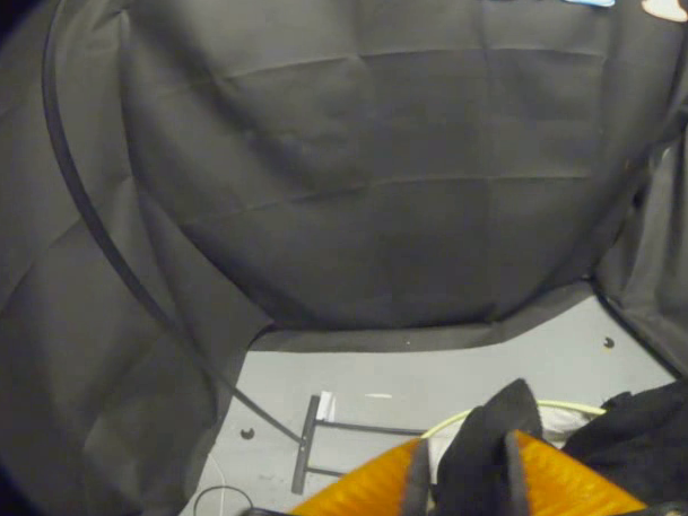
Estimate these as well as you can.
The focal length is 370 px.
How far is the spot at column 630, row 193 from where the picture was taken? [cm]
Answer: It's 83.2 cm away.
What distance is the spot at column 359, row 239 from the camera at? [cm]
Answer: Approximately 98.0 cm.
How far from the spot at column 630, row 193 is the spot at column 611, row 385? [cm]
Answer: My estimate is 68.4 cm.
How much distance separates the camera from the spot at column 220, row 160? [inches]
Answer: It's roughly 34.5 in from the lens.
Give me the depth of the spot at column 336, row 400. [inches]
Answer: The depth is 38.4 in.
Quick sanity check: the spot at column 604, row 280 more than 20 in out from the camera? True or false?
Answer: true
